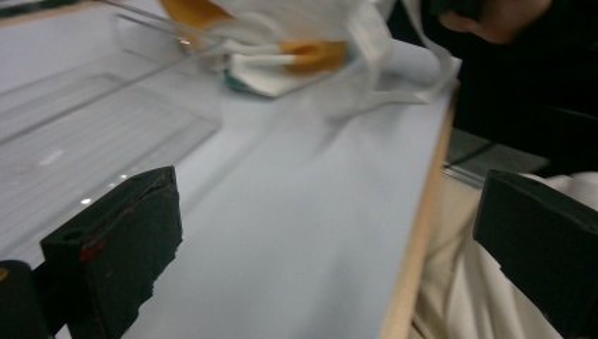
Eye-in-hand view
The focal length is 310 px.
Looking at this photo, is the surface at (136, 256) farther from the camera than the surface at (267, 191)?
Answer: no
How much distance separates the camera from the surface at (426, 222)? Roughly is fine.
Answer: The range from the camera to the surface at (426, 222) is 24 centimetres.
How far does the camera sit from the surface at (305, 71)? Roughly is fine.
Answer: From the viewpoint of this photo, the surface at (305, 71) is 34 centimetres away.
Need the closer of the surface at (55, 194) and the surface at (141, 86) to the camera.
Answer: Out of the surface at (55, 194) and the surface at (141, 86), closest to the camera is the surface at (55, 194).
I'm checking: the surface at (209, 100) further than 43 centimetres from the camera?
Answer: no
